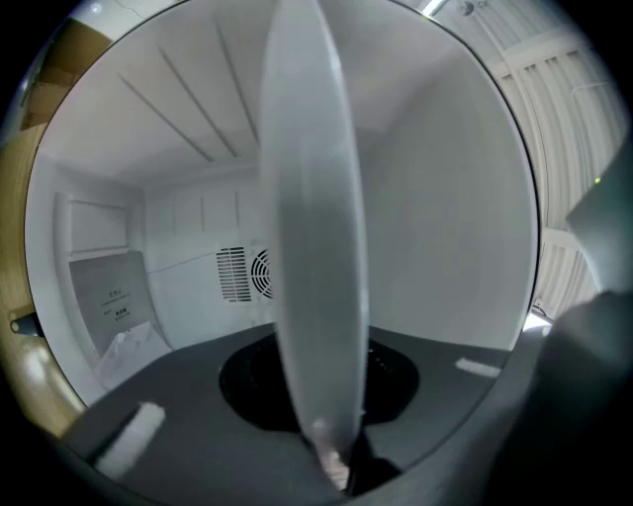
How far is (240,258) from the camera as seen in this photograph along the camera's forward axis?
17.3 cm

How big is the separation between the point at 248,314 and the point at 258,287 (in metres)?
0.044

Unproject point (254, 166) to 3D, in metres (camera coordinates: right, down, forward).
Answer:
(-0.083, -0.104, 0.163)

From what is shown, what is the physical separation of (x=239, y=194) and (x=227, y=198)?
17 mm

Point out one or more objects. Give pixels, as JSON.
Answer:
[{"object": "shelf", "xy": [308, 246]}]

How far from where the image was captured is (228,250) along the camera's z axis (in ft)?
0.560

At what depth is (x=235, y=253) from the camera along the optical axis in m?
0.172

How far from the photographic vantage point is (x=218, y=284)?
0.567 feet

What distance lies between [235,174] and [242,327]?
0.206m

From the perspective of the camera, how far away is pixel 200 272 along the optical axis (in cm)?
16.9

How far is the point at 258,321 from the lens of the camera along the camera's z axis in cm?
18.1

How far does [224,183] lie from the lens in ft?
0.528

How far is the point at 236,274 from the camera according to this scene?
0.174 meters

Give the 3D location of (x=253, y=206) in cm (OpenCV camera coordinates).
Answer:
(-8.2, -5.4, 16.8)

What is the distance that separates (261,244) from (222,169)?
0.113 meters
